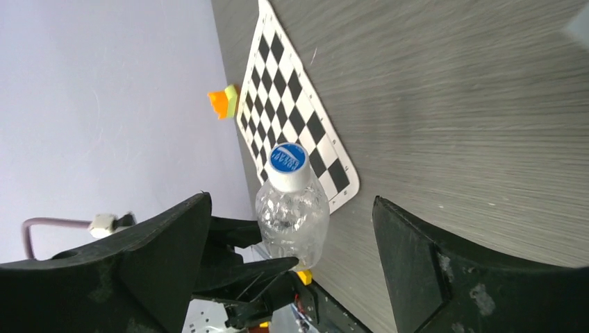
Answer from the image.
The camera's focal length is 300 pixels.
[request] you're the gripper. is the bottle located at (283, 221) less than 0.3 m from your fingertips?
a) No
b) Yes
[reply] b
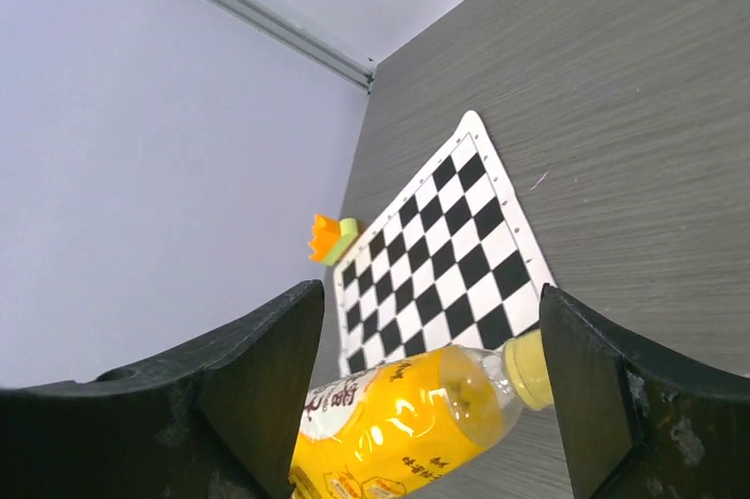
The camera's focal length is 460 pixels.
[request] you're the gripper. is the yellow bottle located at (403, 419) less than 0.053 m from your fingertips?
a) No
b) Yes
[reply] a
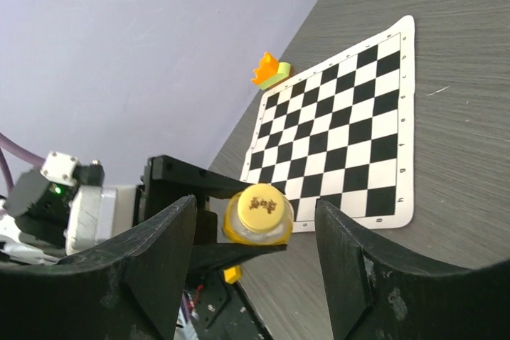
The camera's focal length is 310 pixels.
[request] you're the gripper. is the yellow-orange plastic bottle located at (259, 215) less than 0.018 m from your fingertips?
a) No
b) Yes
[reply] a
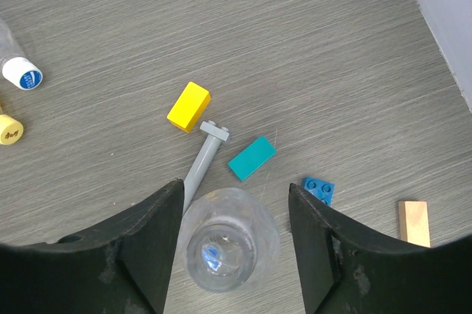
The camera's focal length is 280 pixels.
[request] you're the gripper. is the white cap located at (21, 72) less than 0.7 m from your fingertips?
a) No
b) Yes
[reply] b
